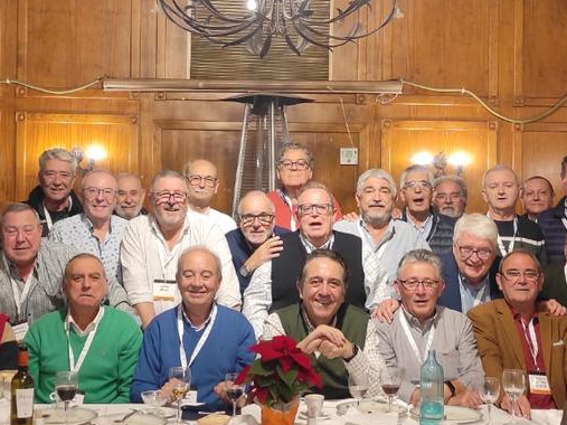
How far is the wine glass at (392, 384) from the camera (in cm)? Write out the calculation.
Edge pixels: (391, 366), (391, 402)
Actual size ≈ 13.4 cm
Size in the image = 402 - 366 = 36 px
Focal length ≈ 870 px
Depth = focal length × actual size / size in the image = 870 × 13.4 / 36 = 323.8 cm
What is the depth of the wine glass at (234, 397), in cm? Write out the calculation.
Edge pixels: (234, 372), (234, 416)
Actual size ≈ 16.2 cm
Size in the image = 416 - 372 = 44 px
Depth = focal length × actual size / size in the image = 870 × 16.2 / 44 = 320.3 cm
